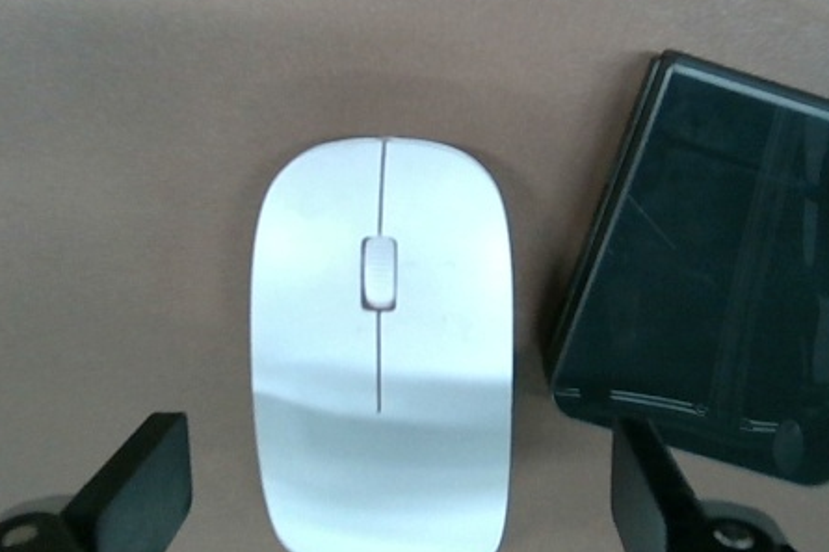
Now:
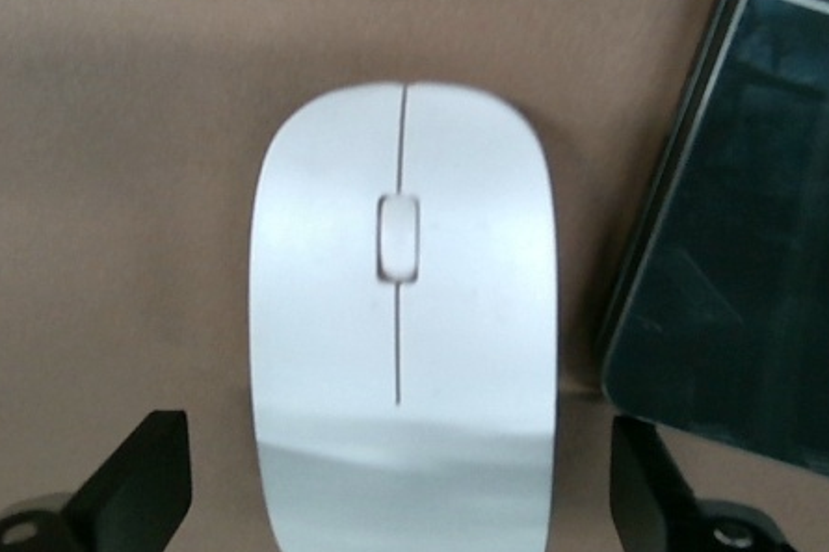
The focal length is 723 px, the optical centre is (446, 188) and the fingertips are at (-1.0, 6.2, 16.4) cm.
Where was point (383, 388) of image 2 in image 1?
[367, 398]
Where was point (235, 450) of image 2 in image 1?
[234, 449]
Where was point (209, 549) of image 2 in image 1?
[209, 533]
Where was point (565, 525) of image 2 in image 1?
[520, 504]
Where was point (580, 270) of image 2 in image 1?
[534, 291]
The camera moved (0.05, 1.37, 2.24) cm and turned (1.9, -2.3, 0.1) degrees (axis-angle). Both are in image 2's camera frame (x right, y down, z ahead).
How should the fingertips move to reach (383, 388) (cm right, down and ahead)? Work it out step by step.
Match in image 1: (367, 398)
Lens distortion: small
With the camera's turn undone = (367, 398) rotated by (-1.9, 2.3, -0.1) degrees = (396, 424)
Shift in y = 424 - 388 = 36 px
Pixels from centre = 424 - 188 = 236 px
Depth = (focal length · move down - pixels from centre · move ahead) / shift = (723 · 1.37 - 236 · 2.24) / 36 = (990.51 - 528.64) / 36 = 461.87 / 36 = 12.8 cm
Right of the camera = (x - centre x) · depth / focal length = (383 - 446) · 12.8 / 723 = -1.1 cm
Down from the camera = (y - centre y) · depth / focal length = (388 - 188) · 12.8 / 723 = 3.5 cm
From the fingertips = (right, down, depth) - fingertips = (-1.1, 3.5, 12.8) - (-1.0, 6.2, 16.4) = (-0.1, -2.7, -3.6) cm
Is that point where the fingertips would close? no
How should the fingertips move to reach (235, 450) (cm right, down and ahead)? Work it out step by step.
Match in image 1: (234, 449)
Lens distortion: small
With the camera's turn undone = (234, 449) rotated by (-1.9, 2.3, -0.1) degrees = (263, 474)
Shift in x = 263 - 235 = 28 px
Pixels from centre = 263 - 446 = -183 px
Depth = (focal length · move right - pixels from centre · move ahead) / shift = (723 · 0.05 - (-183) · 2.24) / 28 = (36.15 - (-409.92)) / 28 = 446.07 / 28 = 15.9 cm
Right of the camera = (x - centre x) · depth / focal length = (235 - 446) · 15.9 / 723 = -4.6 cm
Down from the camera = (y - centre y) · depth / focal length = (450 - 188) · 15.9 / 723 = 5.8 cm
From the fingertips = (right, down, depth) - fingertips = (-4.6, 5.8, 15.9) - (-1.0, 6.2, 16.4) = (-3.6, -0.4, -0.5) cm
Is that point where the fingertips would close? maybe
